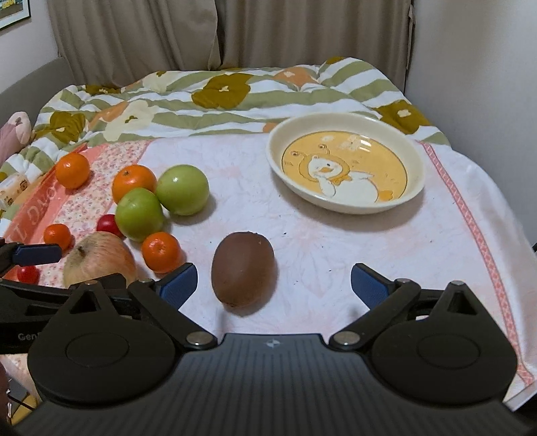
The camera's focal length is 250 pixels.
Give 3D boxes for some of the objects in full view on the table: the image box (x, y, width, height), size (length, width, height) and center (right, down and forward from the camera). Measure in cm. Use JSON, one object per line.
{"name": "brown kiwi fruit", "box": [211, 232, 65, 76], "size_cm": [5.7, 4.8, 3.4], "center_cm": [-2.0, 4.6, 20.0]}

